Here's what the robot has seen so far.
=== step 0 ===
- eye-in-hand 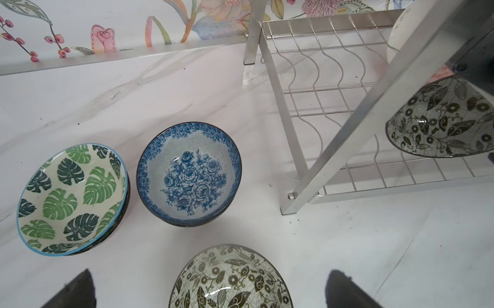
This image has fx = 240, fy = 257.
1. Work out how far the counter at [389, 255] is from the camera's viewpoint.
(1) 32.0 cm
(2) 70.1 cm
(1) 32.0 cm
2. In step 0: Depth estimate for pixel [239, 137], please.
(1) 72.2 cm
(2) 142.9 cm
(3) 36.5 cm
(3) 36.5 cm
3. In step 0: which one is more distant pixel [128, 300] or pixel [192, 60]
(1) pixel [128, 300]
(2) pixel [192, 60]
(2) pixel [192, 60]
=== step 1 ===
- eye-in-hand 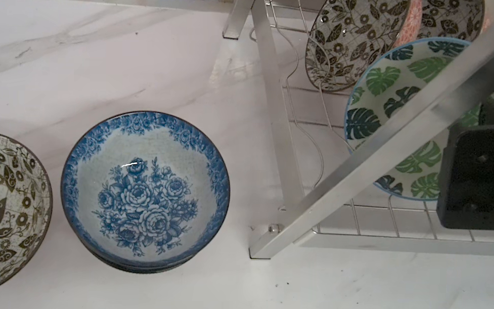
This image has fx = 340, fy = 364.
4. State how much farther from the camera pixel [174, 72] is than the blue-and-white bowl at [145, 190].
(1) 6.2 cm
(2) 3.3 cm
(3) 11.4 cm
(3) 11.4 cm
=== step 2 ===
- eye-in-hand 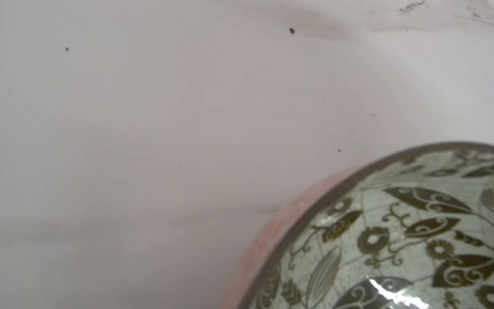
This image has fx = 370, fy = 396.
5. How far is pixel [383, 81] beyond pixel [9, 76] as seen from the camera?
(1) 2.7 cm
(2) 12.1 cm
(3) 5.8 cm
(3) 5.8 cm
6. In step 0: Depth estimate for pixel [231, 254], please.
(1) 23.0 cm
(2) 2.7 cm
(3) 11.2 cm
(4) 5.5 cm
(1) 23.0 cm
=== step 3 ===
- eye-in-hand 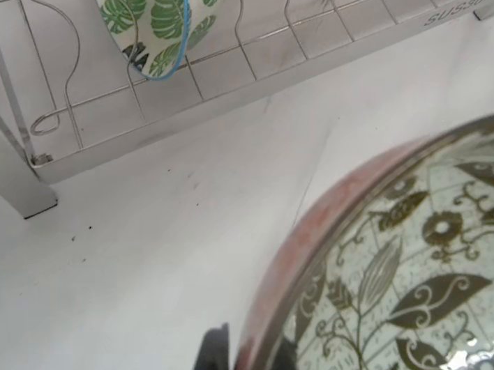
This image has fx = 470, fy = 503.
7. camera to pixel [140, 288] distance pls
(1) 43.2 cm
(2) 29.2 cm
(2) 29.2 cm
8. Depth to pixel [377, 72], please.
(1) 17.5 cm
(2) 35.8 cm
(2) 35.8 cm
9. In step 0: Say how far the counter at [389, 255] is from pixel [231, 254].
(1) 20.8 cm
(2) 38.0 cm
(1) 20.8 cm
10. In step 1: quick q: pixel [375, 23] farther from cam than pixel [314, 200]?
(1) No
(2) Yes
(2) Yes
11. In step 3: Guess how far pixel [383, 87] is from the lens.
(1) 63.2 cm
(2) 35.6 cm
(2) 35.6 cm
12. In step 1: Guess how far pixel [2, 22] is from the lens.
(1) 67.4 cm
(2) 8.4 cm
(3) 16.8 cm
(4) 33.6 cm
(4) 33.6 cm
